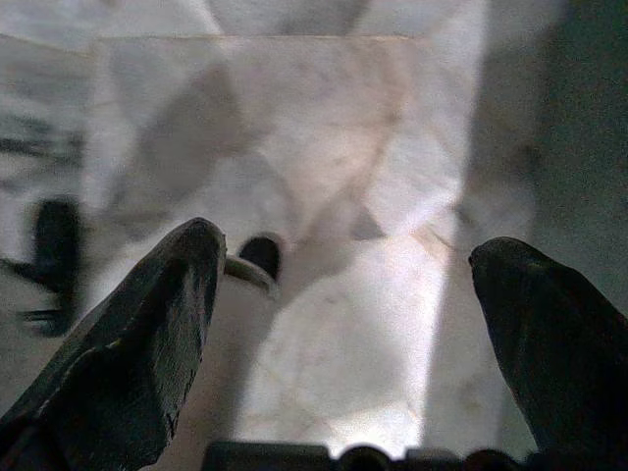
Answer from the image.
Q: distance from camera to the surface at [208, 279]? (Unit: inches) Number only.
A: 3.5
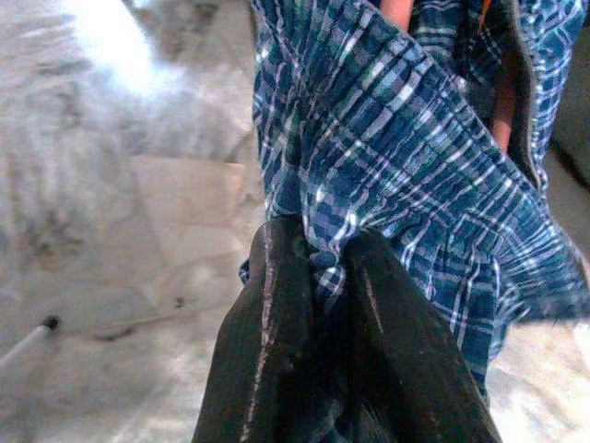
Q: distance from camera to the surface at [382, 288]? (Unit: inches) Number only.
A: 2.6
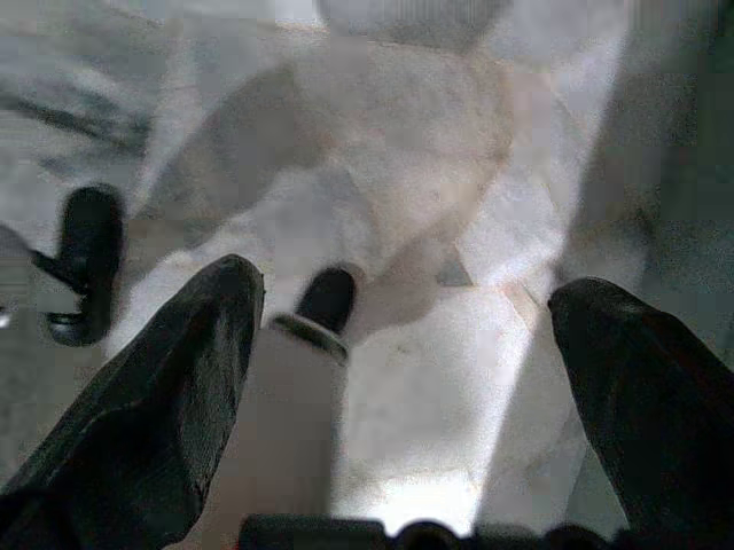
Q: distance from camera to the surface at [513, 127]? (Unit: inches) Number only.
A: 25.4
